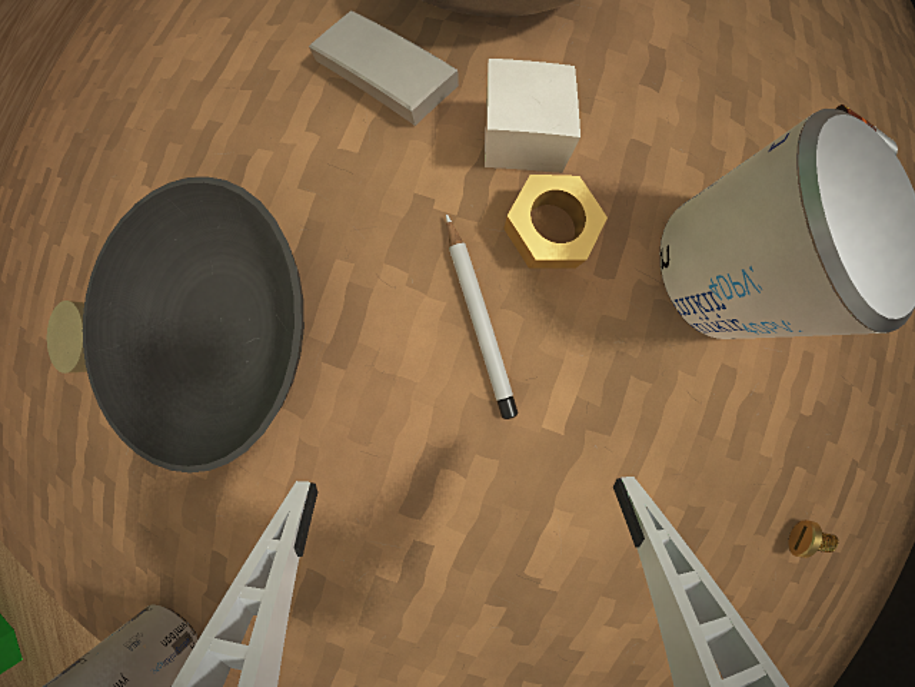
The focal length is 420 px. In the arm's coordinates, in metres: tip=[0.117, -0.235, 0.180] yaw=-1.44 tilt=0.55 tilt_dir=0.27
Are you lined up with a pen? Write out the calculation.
Pen: pixel (482, 324)
Going straight down, the gripper lands at: (470, 431)
Error right in the image ~ 0.004 m
Error up in the image ~ 0.049 m
Image right, in the arm's axes = (cos(yaw), sin(yaw)) = (cos(-1.44), sin(-1.44)) = (0.130, -0.991)
Image up, in the arm's axes = (-sin(yaw), cos(yaw)) = (0.991, 0.130)
Move = error right * image right + error up * image up = 0.004 * (0.130, -0.991) + 0.049 * (0.991, 0.130) = (0.049, 0.002) m
Goal = tip + move = (0.117, -0.235) + (0.049, 0.002) = (0.166, -0.233) m
Length of the move = sqrt(0.049**2 + 0.002**2) = 0.049 m
Lined up (within 0.02 m)? 0.049 >= 0.02, so no
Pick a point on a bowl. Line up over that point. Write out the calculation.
Bowl: pixel (193, 324)
Going straight down, the gripper lands at: (470, 431)
Error right in the image ~ -0.146 m
Error up in the image ~ 0.049 m
Image right, in the arm's axes = (cos(yaw), sin(yaw)) = (cos(-1.44), sin(-1.44)) = (0.130, -0.991)
Image up, in the arm's axes = (-sin(yaw), cos(yaw)) = (0.991, 0.130)
Move = error right * image right + error up * image up = -0.146 * (0.130, -0.991) + 0.049 * (0.991, 0.130) = (0.030, 0.151) m
Goal = tip + move = (0.117, -0.235) + (0.030, 0.151) = (0.147, -0.084) m
Length of the move = sqrt(0.030**2 + 0.151**2) = 0.154 m
Lined up before the move (within 0.02 m)? 0.154 >= 0.02, so no
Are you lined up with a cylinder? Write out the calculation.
Cylinder: pixel (66, 337)
Going straight down, the gripper lands at: (470, 431)
Error right in the image ~ -0.219 m
Error up in the image ~ 0.042 m
Image right, in the arm's axes = (cos(yaw), sin(yaw)) = (cos(-1.44), sin(-1.44)) = (0.130, -0.991)
Image up, in the arm's axes = (-sin(yaw), cos(yaw)) = (0.991, 0.130)
Move = error right * image right + error up * image up = -0.219 * (0.130, -0.991) + 0.042 * (0.991, 0.130) = (0.013, 0.222) m
Goal = tip + move = (0.117, -0.235) + (0.013, 0.222) = (0.130, -0.013) m
Length of the move = sqrt(0.013**2 + 0.222**2) = 0.222 m
Lined up (within 0.02 m)? 0.222 >= 0.02, so no
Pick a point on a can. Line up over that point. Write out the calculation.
Can: pixel (801, 239)
Going straight down, the gripper lands at: (470, 431)
Error right in the image ~ 0.094 m
Error up in the image ~ 0.069 m
Image right, in the arm's axes = (cos(yaw), sin(yaw)) = (cos(-1.44), sin(-1.44)) = (0.130, -0.991)
Image up, in the arm's axes = (-sin(yaw), cos(yaw)) = (0.991, 0.130)
Move = error right * image right + error up * image up = 0.094 * (0.130, -0.991) + 0.069 * (0.991, 0.130) = (0.081, -0.084) m
Goal = tip + move = (0.117, -0.235) + (0.081, -0.084) = (0.198, -0.319) m
Length of the move = sqrt(0.081**2 + (-0.084)**2) = 0.117 m
Lined up before the move (within 0.02 m)? 0.117 >= 0.02, so no
